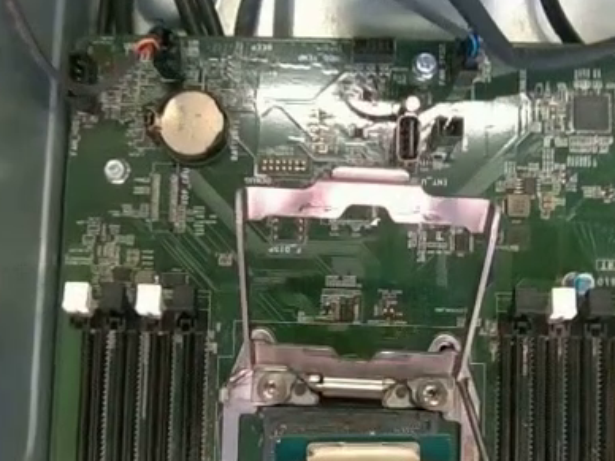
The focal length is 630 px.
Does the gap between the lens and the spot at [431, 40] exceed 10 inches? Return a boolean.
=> False
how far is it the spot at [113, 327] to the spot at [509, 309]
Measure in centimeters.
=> The distance separating the spot at [113, 327] and the spot at [509, 309] is roughly 11.8 centimeters.
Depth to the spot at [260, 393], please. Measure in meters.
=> The camera is separated from the spot at [260, 393] by 0.180 meters.
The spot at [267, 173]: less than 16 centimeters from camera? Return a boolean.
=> False
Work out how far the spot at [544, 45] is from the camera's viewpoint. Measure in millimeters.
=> The distance from the camera to the spot at [544, 45] is 192 millimeters.
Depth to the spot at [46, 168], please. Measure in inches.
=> The spot at [46, 168] is at a depth of 7.6 inches.
